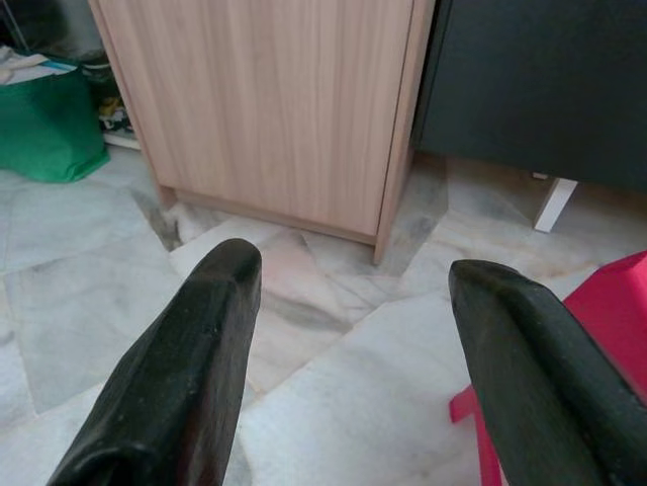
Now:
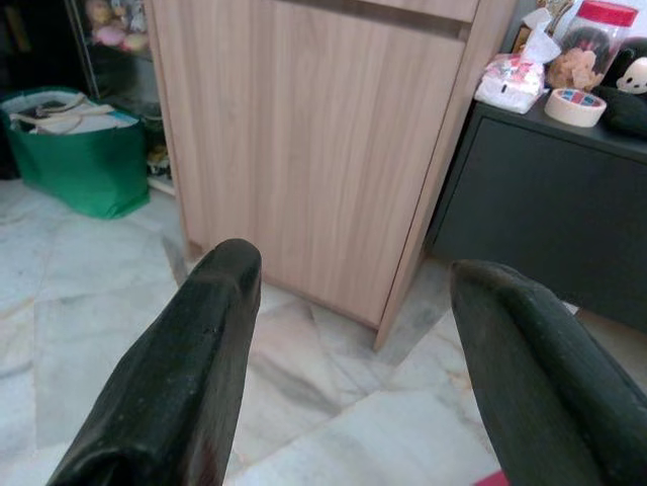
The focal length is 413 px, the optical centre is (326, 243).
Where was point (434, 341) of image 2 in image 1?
[433, 248]
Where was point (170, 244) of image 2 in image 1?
[141, 197]
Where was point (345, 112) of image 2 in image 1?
out of view
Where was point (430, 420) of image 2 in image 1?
[443, 321]
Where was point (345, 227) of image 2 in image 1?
[325, 129]
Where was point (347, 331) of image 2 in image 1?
[343, 251]
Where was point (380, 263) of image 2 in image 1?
[369, 163]
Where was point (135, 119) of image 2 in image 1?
[75, 67]
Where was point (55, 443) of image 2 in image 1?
[55, 406]
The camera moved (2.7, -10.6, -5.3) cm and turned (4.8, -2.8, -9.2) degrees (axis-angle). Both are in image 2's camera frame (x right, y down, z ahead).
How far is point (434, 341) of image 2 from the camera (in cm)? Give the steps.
Same point in image 1: (433, 248)
Lens distortion: small
Without the rotation = (433, 248) rotated by (-4.8, 2.8, 9.2) degrees = (450, 302)
Shift in y = 302 - 341 = -39 px
Pixels from centre = 302 - 243 = 59 px
Depth = (focal length · move down - pixels from centre · move ahead) / shift = (413 · (-10.6) - 59 · (-5.3)) / (-39) = (-4377.8 - (-312.7)) / (-39) = -4065.1 / (-39) = 104.2 cm
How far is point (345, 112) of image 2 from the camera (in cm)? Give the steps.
Same point in image 1: out of view, so can't triangulate
Estimated depth ≈ 67.1 cm
